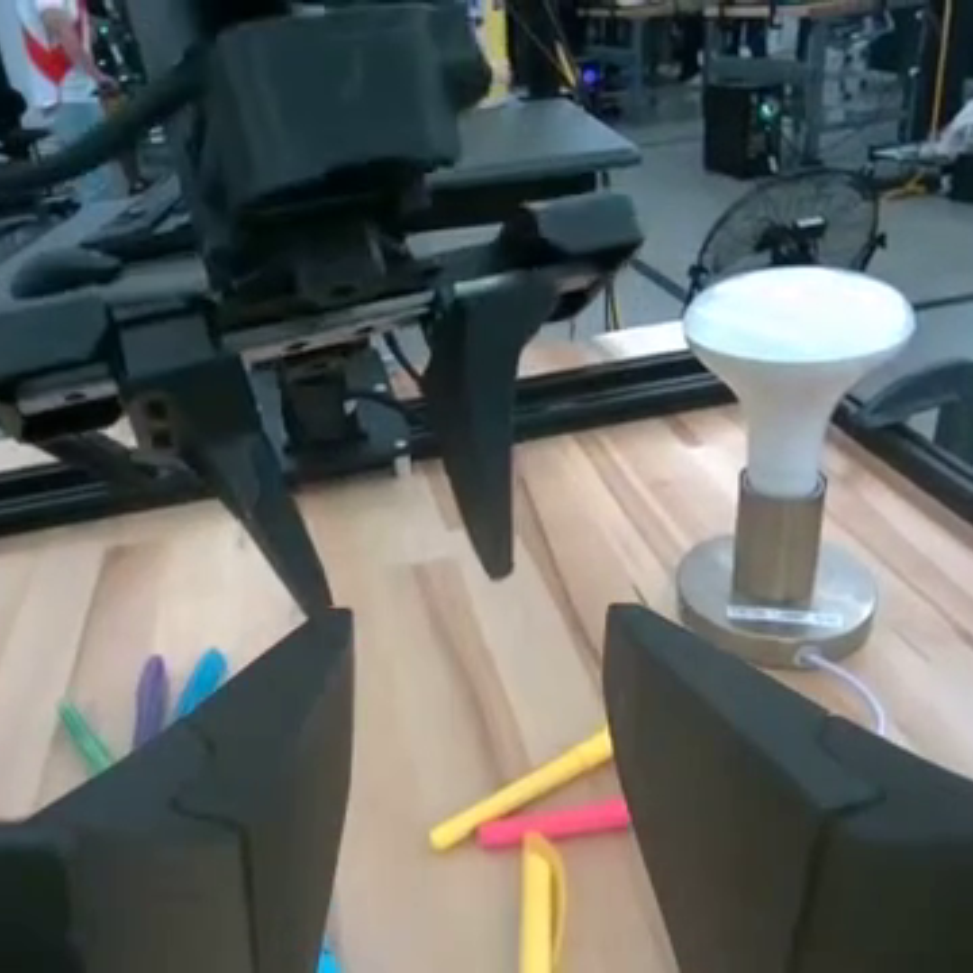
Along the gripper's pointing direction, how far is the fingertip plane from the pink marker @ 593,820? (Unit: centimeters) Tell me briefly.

Around 19.1 cm to go.

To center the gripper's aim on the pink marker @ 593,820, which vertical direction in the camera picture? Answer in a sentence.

It has to go down to point at the pink marker @ 593,820.

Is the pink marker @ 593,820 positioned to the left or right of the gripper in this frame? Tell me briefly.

Looks like right.

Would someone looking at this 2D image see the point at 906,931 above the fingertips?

No.

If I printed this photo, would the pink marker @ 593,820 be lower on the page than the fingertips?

Yes.

